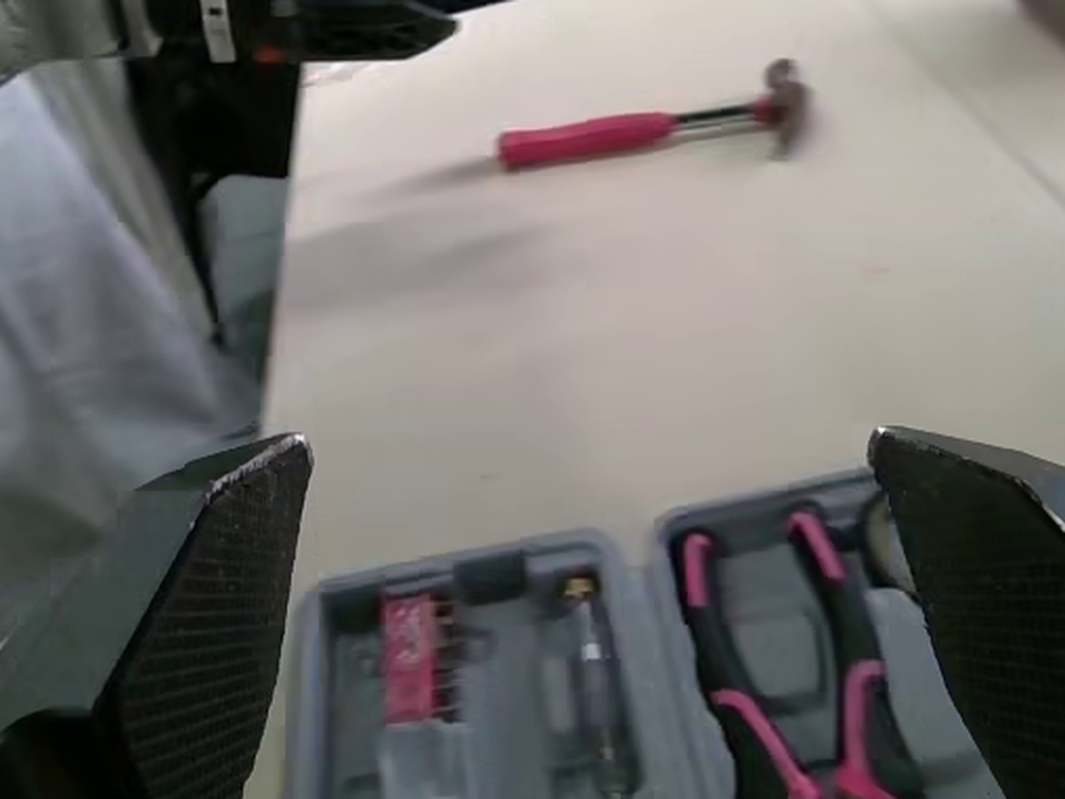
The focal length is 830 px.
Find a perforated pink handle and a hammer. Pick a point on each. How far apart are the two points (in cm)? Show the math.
Perforated pink handle: pixel (625, 133), depth ≈ 46.5 cm
Hammer: pixel (778, 112), depth ≈ 45.1 cm
Difference across the image ≈ 8.3 cm
Depth difference = 46.5 - 45.1 = 1.4 cm
Total distance = √(difference across the image² + depth difference²) = √(8.3² + 1.4²) = 8.4 cm
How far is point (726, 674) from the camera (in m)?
0.253
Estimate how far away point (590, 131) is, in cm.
46.9
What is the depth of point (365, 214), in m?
0.481
